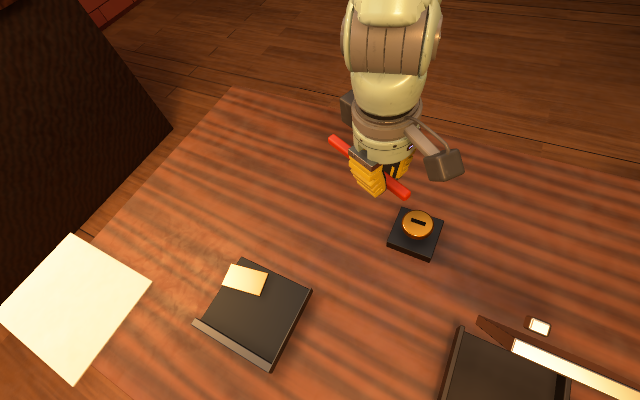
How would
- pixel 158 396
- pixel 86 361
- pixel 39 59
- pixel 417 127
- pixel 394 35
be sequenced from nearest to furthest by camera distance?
1. pixel 394 35
2. pixel 417 127
3. pixel 158 396
4. pixel 86 361
5. pixel 39 59

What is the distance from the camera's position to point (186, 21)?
2.829 metres

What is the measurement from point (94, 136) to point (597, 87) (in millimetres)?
2776

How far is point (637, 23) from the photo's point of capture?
1.949 meters

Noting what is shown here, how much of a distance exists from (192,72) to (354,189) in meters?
2.190

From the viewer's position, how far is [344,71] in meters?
2.109

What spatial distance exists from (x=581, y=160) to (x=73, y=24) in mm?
2473

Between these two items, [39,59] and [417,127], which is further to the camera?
[39,59]

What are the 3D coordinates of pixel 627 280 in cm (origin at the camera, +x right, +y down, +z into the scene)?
(54.2, 14.2, 53.7)

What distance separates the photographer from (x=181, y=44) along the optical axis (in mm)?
2618

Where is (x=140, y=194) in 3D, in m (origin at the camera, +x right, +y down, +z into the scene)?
(-0.475, -0.015, 0.805)

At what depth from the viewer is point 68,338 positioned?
24.36 inches

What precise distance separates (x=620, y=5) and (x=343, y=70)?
192.5 centimetres

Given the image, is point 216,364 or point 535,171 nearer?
point 216,364

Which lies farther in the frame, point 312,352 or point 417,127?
point 312,352

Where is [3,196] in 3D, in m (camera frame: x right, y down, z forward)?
(-1.412, -0.016, 1.359)

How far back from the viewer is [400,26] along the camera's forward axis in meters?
0.214

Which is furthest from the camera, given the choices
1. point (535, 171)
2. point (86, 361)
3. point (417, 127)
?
point (535, 171)

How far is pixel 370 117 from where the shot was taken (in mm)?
290

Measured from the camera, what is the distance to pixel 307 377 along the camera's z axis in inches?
20.74

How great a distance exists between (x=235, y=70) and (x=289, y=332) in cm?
221.0

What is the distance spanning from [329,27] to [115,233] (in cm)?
230.2

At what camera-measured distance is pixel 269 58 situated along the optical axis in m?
2.320
